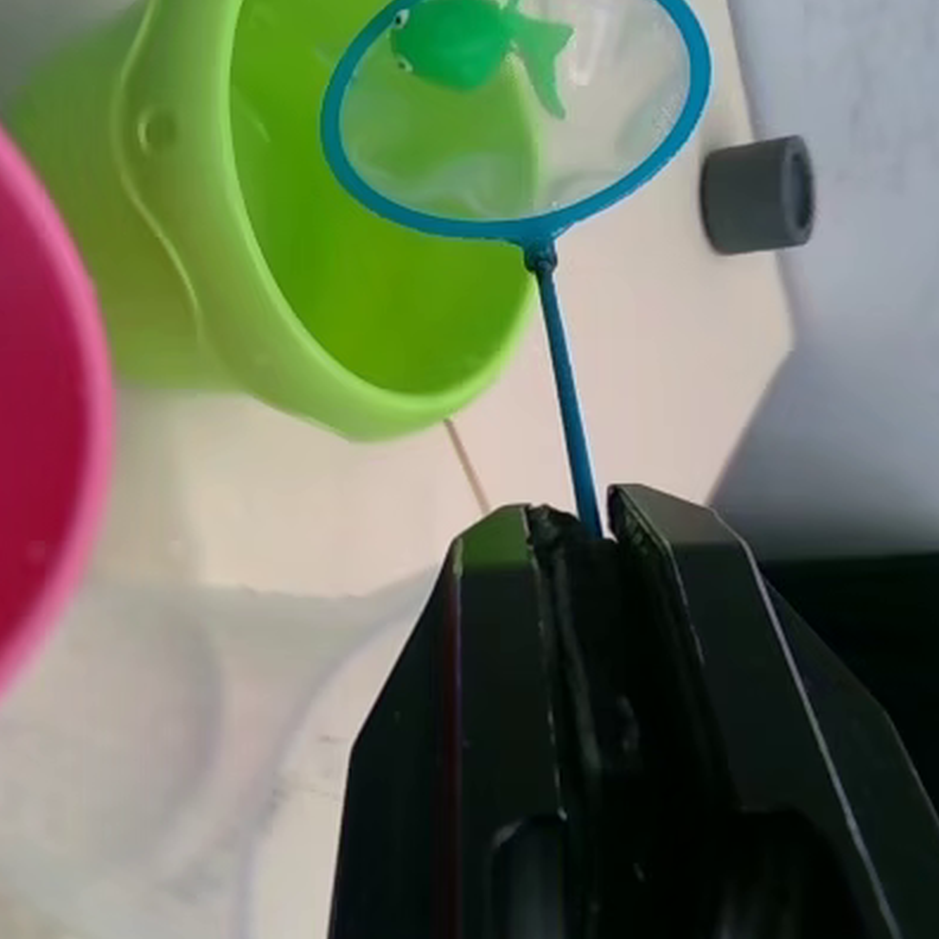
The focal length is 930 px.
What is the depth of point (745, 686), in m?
0.061
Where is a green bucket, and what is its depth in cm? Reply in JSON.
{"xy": [171, 136], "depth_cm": 16.1}
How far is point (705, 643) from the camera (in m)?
0.063
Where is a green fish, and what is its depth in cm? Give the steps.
Position in the image: (456, 39)
Edges: (409, 9), (569, 27)
Size in pixels = √((569 - 409)² + (27 - 9)²) = 161 px
True size ≈ 3.2 cm
Distance = focal length · true size / size in pixels = 930 · 3.2 / 161 = 18.5 cm
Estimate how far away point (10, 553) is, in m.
0.153
